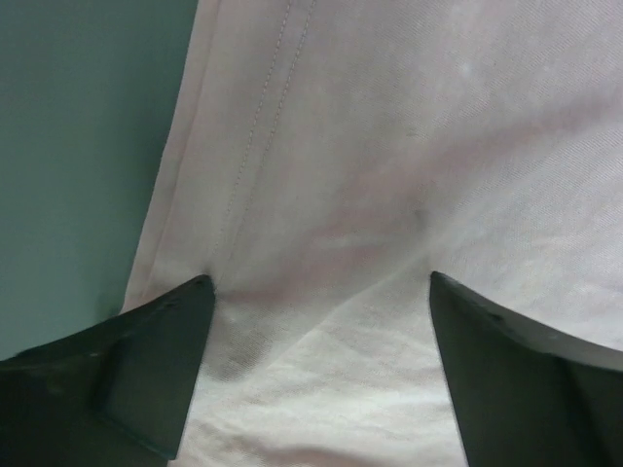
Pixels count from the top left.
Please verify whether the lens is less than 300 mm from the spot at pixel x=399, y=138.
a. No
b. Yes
b. Yes

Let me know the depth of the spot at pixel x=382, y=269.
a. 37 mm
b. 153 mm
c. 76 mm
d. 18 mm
b. 153 mm

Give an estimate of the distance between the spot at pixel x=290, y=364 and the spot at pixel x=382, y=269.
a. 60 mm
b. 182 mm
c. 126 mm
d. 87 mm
a. 60 mm

